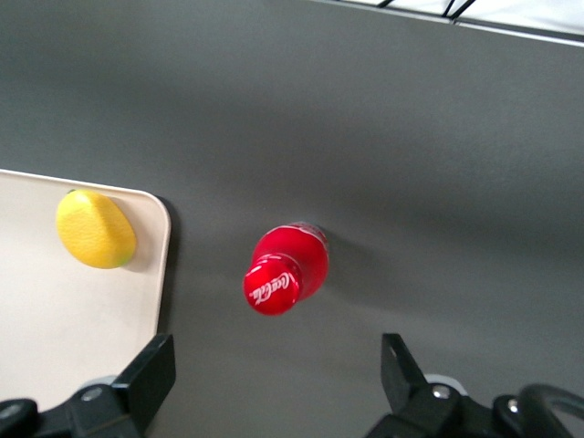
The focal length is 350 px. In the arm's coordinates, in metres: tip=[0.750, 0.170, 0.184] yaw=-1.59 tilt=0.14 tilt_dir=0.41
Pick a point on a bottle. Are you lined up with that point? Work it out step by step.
Bottle: pixel (288, 268)
Going straight down, the gripper lands at: (299, 273)
Gap right in the image ≈ 0.006 m (measured in the arm's xy plane; from this camera angle, the point appears left of the landing spot)
Gap up in the image ≈ 0.030 m
Image right, in the arm's axes = (cos(yaw), sin(yaw)) = (cos(-1.59), sin(-1.59)) = (-0.019, -1.000)
Image up, in the arm's axes = (-sin(yaw), cos(yaw)) = (1.000, -0.019)
Move = gap right · image right + gap up · image up = 0.006 · (-0.019, -1.000) + 0.030 · (1.000, -0.019) = (0.030, -0.007) m
New position = tip + move = (0.750, 0.170) + (0.030, -0.007) = (0.780, 0.163) m
Length of the move = √(0.030² + (-0.007)²) = 0.031 m
Lined up (within 0.02 m)? 0.031 ≥ 0.02, so no
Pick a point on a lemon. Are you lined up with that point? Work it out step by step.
Lemon: pixel (94, 230)
Going straight down, the gripper lands at: (299, 273)
Gap right in the image ≈ -0.180 m
Gap up in the image ≈ 0.048 m
Image right, in the arm's axes = (cos(yaw), sin(yaw)) = (cos(-1.59), sin(-1.59)) = (-0.019, -1.000)
Image up, in the arm's axes = (-sin(yaw), cos(yaw)) = (1.000, -0.019)
Move = gap right · image right + gap up · image up = -0.180 · (-0.019, -1.000) + 0.048 · (1.000, -0.019) = (0.051, 0.179) m
New position = tip + move = (0.750, 0.170) + (0.051, 0.179) = (0.801, 0.349) m
Length of the move = √(0.051² + 0.179²) = 0.186 m
Lined up (within 0.02 m)? 0.186 ≥ 0.02, so no
